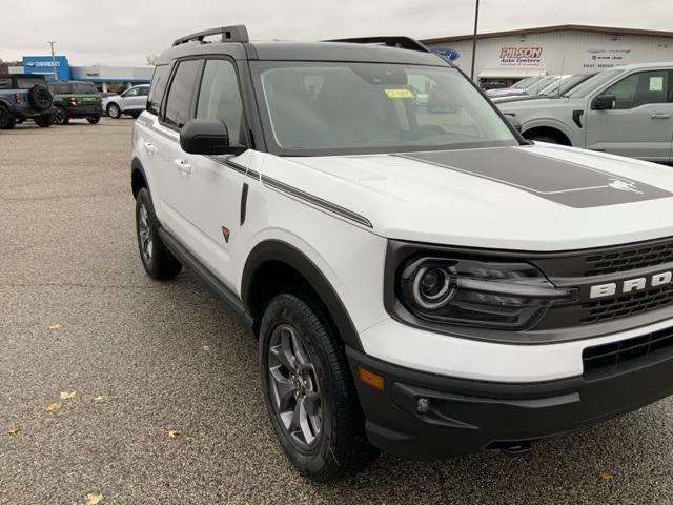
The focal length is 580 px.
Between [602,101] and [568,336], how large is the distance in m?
7.59

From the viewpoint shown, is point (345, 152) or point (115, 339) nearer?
point (345, 152)

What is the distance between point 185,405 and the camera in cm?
321

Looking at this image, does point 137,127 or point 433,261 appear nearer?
point 433,261

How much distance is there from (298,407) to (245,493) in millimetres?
419

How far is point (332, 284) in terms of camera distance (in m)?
2.12

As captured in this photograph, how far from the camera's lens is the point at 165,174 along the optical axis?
13.8 ft

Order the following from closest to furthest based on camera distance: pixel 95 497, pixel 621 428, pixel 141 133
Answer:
pixel 95 497 < pixel 621 428 < pixel 141 133

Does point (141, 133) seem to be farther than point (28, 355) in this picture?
Yes

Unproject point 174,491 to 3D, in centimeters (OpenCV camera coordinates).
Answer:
(-70, 103, 251)

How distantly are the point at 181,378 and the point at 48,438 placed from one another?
0.81 metres

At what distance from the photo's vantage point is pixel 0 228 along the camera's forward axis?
7152 millimetres

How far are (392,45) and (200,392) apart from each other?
270cm

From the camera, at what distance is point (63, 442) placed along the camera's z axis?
9.34 ft

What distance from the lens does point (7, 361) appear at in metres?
3.69

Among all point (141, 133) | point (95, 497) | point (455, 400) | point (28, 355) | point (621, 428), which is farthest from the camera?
point (141, 133)

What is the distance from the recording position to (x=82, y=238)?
264 inches

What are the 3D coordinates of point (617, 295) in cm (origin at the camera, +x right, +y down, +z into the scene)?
(94, 14, 195)

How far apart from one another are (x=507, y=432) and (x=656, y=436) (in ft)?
5.11

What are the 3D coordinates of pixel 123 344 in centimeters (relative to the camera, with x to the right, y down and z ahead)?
(-144, 62, 396)

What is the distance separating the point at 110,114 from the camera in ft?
105

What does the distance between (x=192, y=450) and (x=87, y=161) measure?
1203 centimetres

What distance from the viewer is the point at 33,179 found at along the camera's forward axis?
10.9 metres
